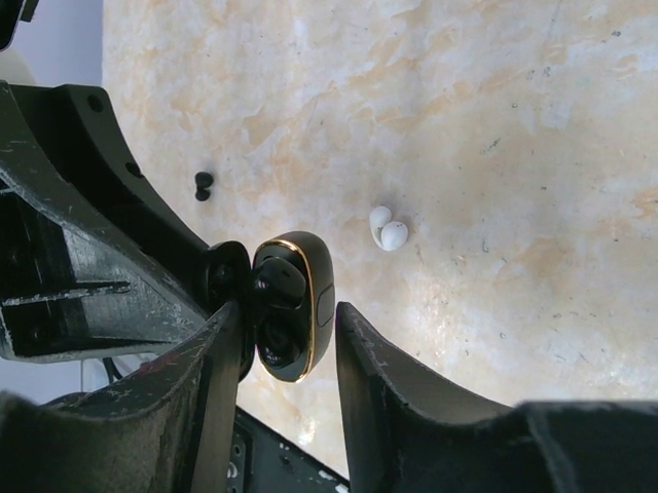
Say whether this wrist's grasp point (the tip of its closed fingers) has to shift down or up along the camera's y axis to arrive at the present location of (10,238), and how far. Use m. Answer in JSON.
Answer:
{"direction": "up", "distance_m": 0.024}

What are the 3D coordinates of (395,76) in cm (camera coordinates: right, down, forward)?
(3.9, -10.2, 26.8)

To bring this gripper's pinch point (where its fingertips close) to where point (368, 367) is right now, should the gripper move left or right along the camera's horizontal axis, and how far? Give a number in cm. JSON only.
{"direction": "right", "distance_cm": 2.2}

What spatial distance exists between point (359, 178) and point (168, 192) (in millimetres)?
251

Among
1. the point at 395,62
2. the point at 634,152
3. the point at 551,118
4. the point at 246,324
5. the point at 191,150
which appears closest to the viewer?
the point at 246,324

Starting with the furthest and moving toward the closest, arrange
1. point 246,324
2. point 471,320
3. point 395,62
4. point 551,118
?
1. point 395,62
2. point 471,320
3. point 551,118
4. point 246,324

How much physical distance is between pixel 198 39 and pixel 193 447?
0.41 metres

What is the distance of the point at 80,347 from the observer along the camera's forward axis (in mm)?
153

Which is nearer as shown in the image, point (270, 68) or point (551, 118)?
point (551, 118)

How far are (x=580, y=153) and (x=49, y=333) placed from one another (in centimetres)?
23.5

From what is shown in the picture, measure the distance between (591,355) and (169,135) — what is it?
0.41 m

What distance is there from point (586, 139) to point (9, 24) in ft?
0.81

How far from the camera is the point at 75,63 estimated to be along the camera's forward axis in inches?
22.33

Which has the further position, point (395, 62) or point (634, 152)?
point (395, 62)

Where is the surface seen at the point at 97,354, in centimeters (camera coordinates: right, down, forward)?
(-8.2, 3.8, 15.0)

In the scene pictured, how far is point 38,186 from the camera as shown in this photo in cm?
14.2

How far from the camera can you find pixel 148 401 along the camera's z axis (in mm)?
68

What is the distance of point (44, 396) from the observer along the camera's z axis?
62.0 cm

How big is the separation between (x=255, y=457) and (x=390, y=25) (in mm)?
347

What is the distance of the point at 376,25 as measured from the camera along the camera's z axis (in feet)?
0.90

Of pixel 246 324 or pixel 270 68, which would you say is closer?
pixel 246 324

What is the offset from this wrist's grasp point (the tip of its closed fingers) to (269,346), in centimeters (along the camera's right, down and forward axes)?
(-0.7, 1.4, 0.6)

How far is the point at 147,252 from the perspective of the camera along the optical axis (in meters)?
0.16

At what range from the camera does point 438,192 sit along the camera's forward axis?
10.01 inches

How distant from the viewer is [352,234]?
29.7cm

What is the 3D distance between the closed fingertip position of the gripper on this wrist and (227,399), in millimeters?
45

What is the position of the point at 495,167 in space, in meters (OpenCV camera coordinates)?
(0.084, -0.040, 0.232)
